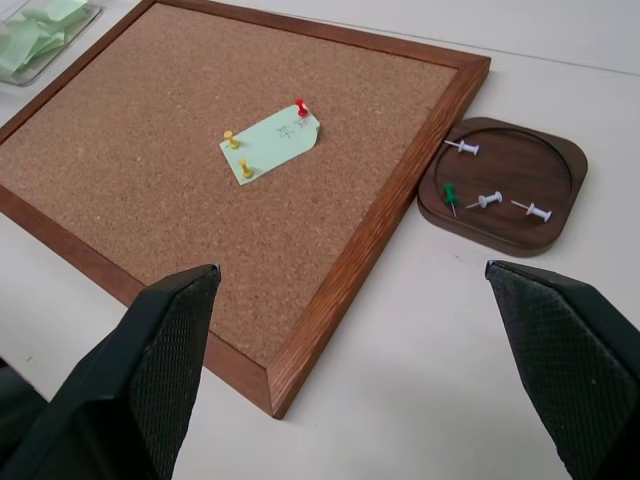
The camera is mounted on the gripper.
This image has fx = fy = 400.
closer to camera: the tray at (505, 185) or the green note at (270, 144)? tray
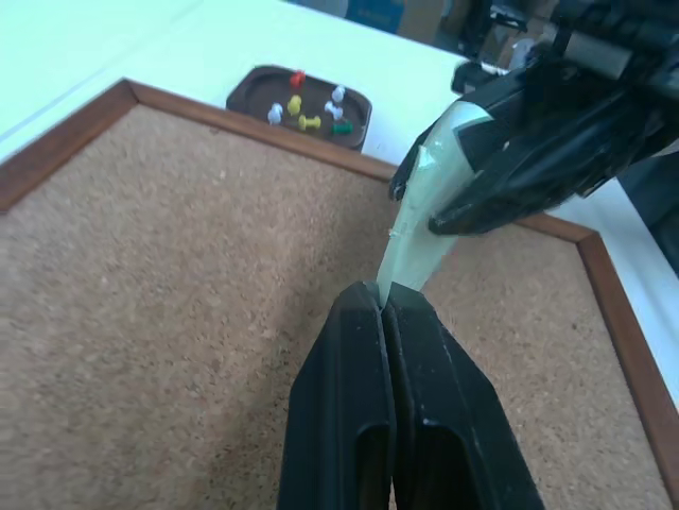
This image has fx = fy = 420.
closer to camera: the green note at (421, 207) or the brown tray at (241, 102)? green note
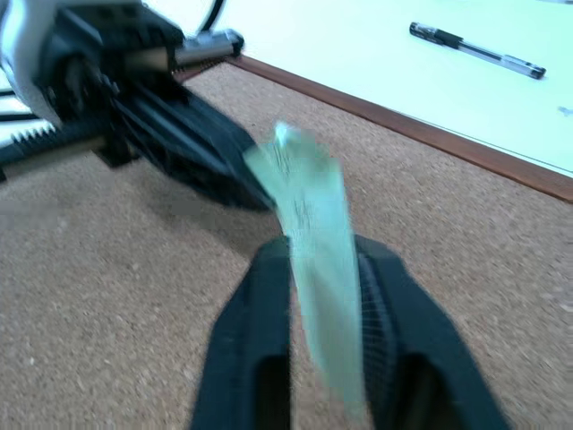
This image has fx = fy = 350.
closer to camera: the green note at (309, 202) or point (162, 202)? green note at (309, 202)
